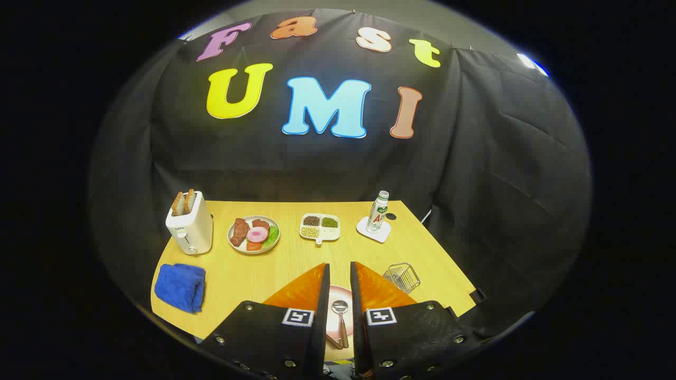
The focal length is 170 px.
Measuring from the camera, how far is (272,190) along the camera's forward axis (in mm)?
736

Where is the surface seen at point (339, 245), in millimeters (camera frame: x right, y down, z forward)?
(-13, 221, 589)

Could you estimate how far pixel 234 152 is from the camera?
1.951 ft

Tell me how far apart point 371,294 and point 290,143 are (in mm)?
680

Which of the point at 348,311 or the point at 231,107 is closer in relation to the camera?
the point at 348,311

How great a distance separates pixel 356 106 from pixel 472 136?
693mm

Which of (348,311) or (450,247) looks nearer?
(348,311)

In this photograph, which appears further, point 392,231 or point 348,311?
point 392,231

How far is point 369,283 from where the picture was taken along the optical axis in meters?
0.105

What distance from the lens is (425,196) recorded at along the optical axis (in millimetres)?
1006

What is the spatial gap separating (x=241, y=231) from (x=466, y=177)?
3.721 feet

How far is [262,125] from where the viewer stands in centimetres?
57.8

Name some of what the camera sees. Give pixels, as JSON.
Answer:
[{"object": "fork", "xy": [334, 343]}]

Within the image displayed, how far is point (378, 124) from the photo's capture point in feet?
2.309

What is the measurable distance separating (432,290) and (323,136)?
79.2 cm

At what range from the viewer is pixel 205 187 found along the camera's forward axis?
621 millimetres

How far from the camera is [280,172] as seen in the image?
70.3 cm

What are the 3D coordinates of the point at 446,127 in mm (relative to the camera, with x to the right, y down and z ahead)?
(611, -439, 793)
